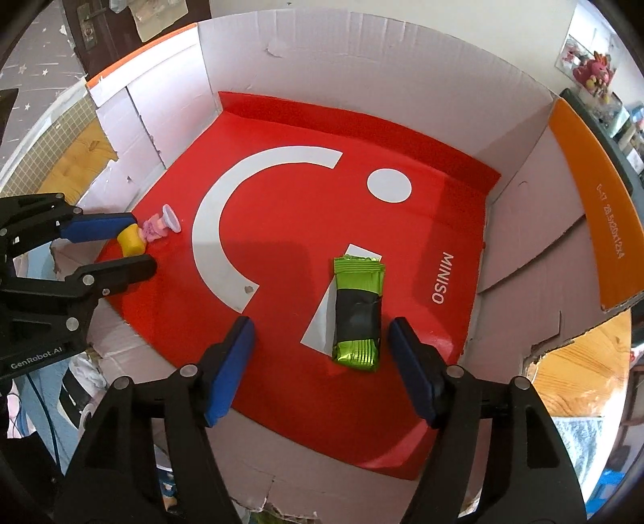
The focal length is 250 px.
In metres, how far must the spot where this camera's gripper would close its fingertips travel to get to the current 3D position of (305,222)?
0.062

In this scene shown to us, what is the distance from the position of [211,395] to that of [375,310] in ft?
0.272

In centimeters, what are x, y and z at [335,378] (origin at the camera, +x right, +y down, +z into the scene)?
(0.8, 5.8, 11.3)

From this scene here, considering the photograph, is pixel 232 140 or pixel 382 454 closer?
pixel 382 454

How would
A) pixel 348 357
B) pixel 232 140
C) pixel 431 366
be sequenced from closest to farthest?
pixel 431 366 < pixel 348 357 < pixel 232 140

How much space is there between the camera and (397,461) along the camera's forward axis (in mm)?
92

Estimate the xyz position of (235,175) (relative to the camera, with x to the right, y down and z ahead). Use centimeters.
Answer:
(-6.1, -6.2, 16.5)

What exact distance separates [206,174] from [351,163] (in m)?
0.110

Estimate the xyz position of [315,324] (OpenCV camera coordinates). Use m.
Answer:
(-0.002, 0.032, 0.124)

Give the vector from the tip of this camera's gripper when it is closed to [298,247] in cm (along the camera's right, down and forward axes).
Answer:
(-1.3, -4.4, 1.1)

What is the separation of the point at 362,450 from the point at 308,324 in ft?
0.241

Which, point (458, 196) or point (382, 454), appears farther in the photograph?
point (458, 196)

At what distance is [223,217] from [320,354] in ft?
0.339

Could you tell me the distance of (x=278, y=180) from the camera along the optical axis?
0.160 meters

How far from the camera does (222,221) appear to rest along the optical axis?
15.0 centimetres

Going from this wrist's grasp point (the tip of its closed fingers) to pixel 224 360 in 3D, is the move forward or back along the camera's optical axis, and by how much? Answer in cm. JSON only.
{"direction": "back", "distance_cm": 4.7}

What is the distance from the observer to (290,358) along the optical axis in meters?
0.118

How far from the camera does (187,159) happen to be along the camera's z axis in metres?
0.179

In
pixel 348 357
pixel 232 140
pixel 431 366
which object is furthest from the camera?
pixel 232 140

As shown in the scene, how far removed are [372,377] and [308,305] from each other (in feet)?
0.164

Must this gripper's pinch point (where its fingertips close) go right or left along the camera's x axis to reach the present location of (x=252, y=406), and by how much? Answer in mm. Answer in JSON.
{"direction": "left", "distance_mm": 36}

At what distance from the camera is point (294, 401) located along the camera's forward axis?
0.361 feet

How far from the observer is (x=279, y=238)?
143 mm

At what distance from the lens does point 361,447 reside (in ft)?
0.322

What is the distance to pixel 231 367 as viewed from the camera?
0.086 metres

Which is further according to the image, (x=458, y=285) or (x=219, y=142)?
(x=219, y=142)

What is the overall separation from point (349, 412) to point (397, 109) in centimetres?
18.3
